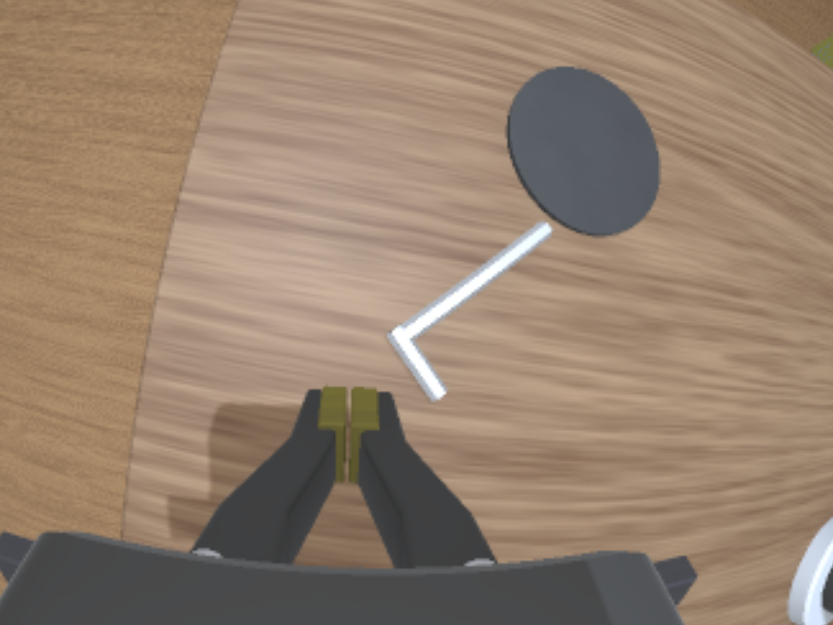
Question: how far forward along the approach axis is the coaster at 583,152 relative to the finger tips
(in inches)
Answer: 5.0

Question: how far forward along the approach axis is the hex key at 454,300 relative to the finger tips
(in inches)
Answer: 3.4

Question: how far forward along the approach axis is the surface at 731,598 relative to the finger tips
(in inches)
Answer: 0.9

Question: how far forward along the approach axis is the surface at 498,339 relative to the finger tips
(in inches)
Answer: 3.4

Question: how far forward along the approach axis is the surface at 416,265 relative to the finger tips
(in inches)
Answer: 3.9

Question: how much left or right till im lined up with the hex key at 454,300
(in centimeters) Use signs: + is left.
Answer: -4.2

